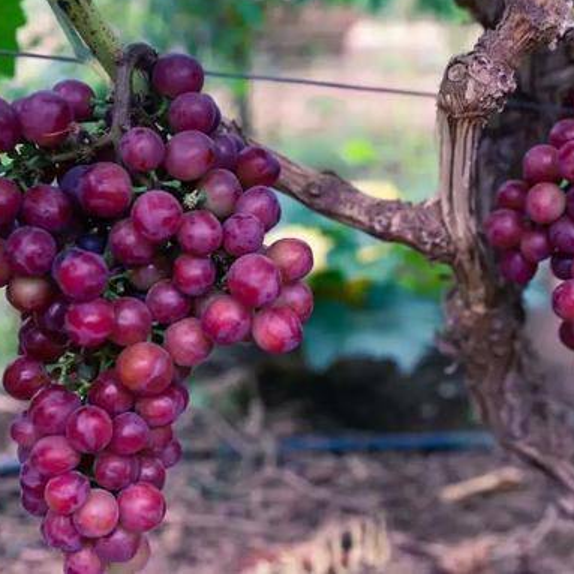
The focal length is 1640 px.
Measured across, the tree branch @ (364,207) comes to 0.016 m.
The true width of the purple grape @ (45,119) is 0.021 m.
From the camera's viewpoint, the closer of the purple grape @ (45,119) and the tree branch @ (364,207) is the purple grape.
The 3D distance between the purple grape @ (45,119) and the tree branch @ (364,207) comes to 0.183 m.
